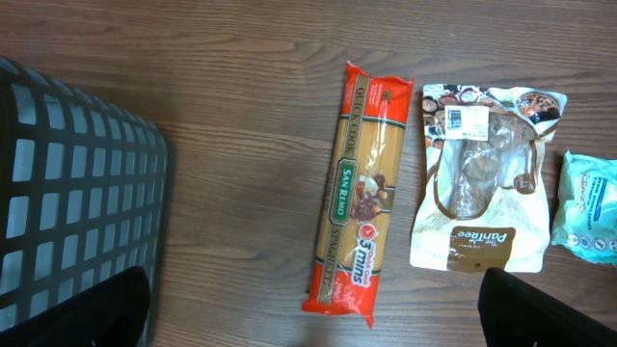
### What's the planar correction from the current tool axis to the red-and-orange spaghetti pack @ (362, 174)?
2.4 in right, then 3.6 in down

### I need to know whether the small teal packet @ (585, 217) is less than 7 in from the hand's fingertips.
No

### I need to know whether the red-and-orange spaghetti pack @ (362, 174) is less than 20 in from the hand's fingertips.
Yes

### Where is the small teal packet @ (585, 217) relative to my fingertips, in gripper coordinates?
12.4 in right, then 5.1 in down, then 9.0 in forward

